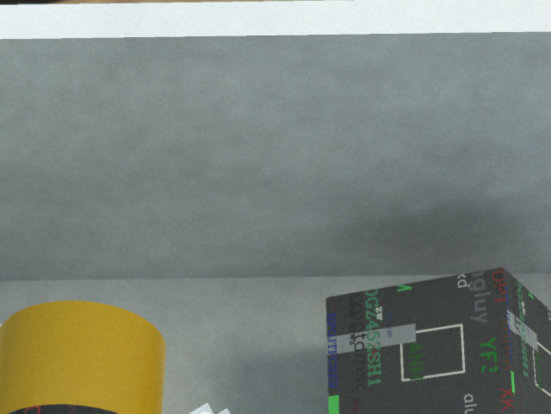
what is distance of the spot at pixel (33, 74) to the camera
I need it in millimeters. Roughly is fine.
518 mm
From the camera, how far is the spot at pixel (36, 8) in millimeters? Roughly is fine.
500 mm
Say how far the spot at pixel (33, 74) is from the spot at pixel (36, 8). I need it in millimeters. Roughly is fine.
26 mm
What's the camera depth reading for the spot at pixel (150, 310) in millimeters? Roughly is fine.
692 mm
